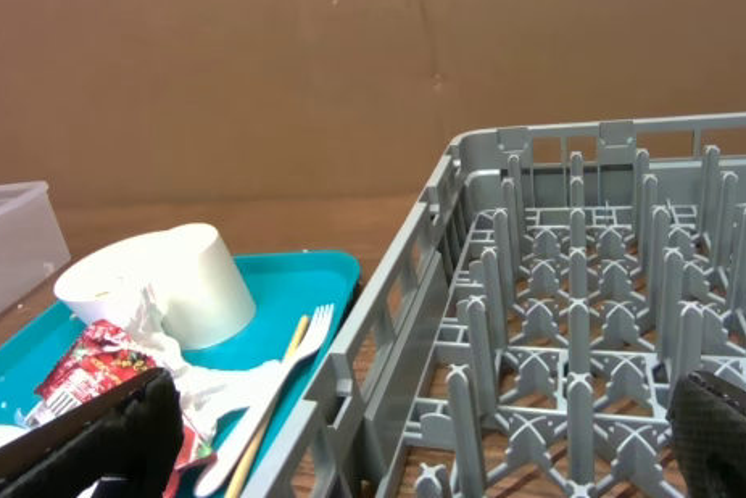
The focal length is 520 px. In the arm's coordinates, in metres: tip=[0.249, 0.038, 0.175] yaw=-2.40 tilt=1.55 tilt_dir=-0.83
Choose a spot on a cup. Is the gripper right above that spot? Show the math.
Cup: at (171, 289)
Where the gripper would land: below the image
Gap right in the image ≈ -0.218 m
Gap up in the image ≈ 0.265 m
Image right, in the arm's axes = (cos(yaw), sin(yaw)) = (cos(-2.40), sin(-2.40)) = (-0.737, -0.675)
Image up, in the arm's axes = (-sin(yaw), cos(yaw)) = (0.675, -0.737)
Move = gap right · image right + gap up · image up = -0.218 · (-0.737, -0.675) + 0.265 · (0.675, -0.737) = (0.340, -0.048) m
Target = tip + move = (0.249, 0.038) + (0.340, -0.048) = (0.589, -0.010) m
Length of the move = √(0.340² + (-0.048)²) = 0.343 m
Lined up (within 0.02 m)? 0.343 ≥ 0.02, so no
